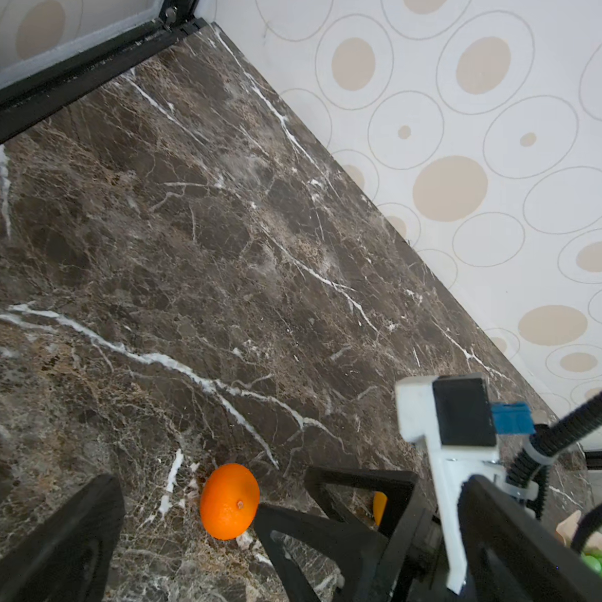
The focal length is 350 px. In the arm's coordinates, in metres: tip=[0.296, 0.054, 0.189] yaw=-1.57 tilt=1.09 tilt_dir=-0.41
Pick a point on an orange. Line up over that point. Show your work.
Orange: pixel (230, 494)
Where the gripper would land: (114, 495)
Gap right in the picture ≈ 0.068 m
Gap up in the picture ≈ 0.000 m
Picture right, in the arm's axes = (cos(yaw), sin(yaw)) = (cos(-1.57), sin(-1.57)) = (0.001, -1.000)
Picture up, in the arm's axes = (-sin(yaw), cos(yaw)) = (1.000, 0.001)
Move = gap right · picture right + gap up · picture up = 0.068 · (0.001, -1.000) + 0.000 · (1.000, 0.001) = (0.000, -0.068) m
New position = tip + move = (0.296, 0.054) + (0.000, -0.068) = (0.296, -0.014) m
Distance to move = √(0.000² + (-0.068)²) = 0.068 m
Lined up already (within 0.02 m)? 0.068 ≥ 0.02, so no
